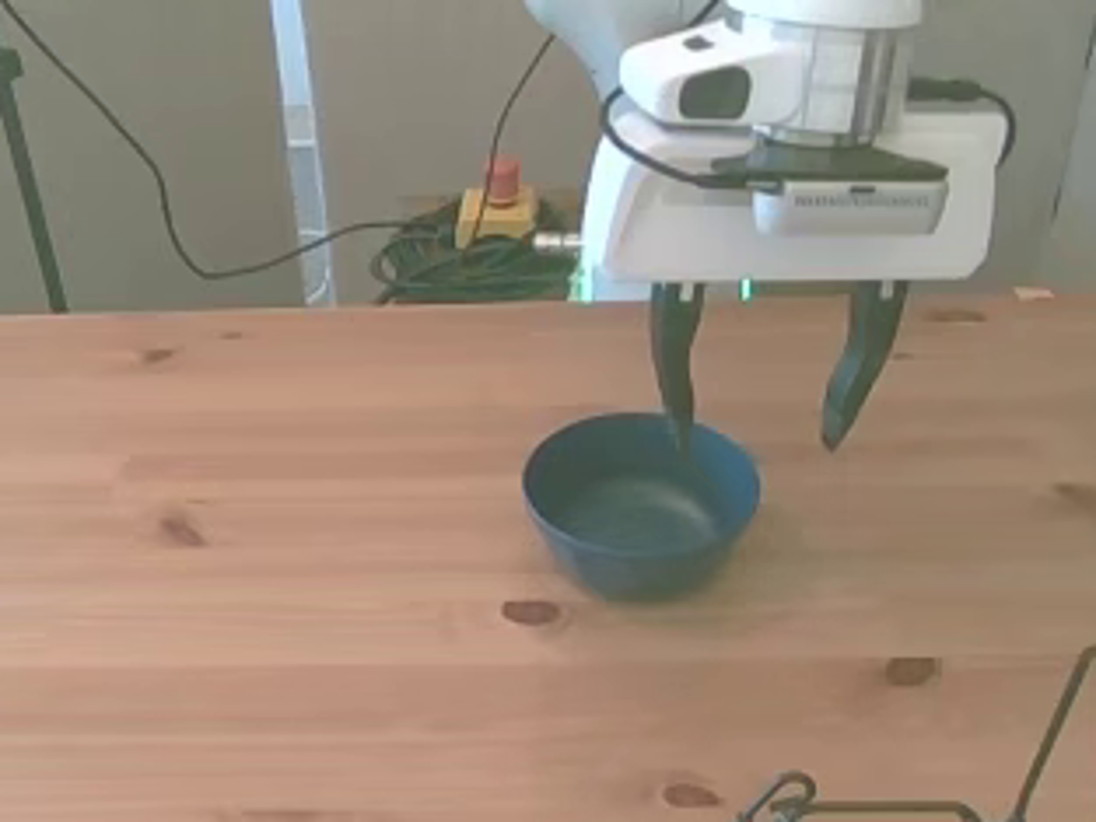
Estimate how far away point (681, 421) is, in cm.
68.4
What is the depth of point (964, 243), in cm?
65.9
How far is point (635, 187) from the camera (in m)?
0.613
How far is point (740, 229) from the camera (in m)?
0.636
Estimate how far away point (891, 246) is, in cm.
65.3
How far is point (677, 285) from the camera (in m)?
0.651
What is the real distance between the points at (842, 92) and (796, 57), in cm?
2.5
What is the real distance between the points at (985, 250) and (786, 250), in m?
0.102
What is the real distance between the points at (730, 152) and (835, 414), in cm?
16.7
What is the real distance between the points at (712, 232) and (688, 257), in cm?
1.6
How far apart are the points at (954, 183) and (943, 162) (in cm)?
1.3
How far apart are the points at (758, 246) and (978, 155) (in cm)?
11.1
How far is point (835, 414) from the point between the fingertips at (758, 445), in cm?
4.2
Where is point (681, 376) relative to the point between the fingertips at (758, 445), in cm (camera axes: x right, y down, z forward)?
-4.6, -3.5, -3.8
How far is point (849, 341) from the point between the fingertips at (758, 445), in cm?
7.1
